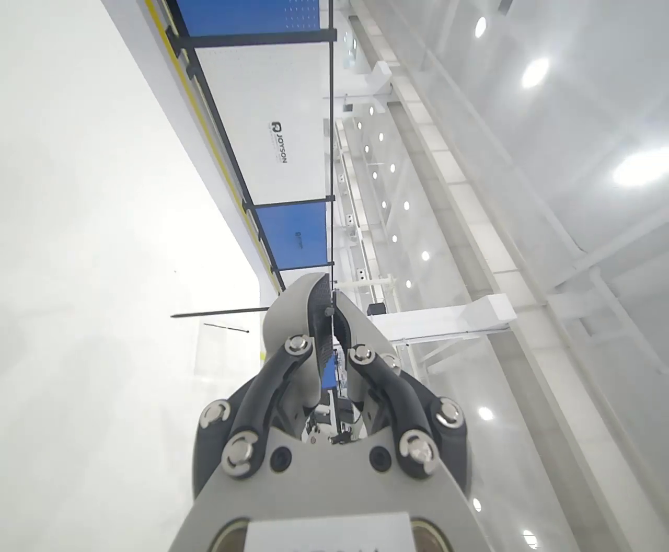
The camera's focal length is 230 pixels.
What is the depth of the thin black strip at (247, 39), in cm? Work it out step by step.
True span ≈ 86.8 cm
Edge pixels: (179, 43), (336, 35)
Apparent span = √((336 - 179)² + (43 - 35)²) = 157 px
Depth = focal length × true span / apparent span = 230 × 86.8 / 157 = 127.2 cm
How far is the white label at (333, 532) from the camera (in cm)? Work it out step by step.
True span ≈ 3.4 cm
Edge pixels: (247, 532), (411, 532)
Apparent span = 411 - 247 = 164 px
Depth = focal length × true span / apparent span = 230 × 3.4 / 164 = 4.8 cm
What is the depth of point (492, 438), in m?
2.812
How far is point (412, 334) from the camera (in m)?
2.538
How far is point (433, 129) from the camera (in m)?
3.620
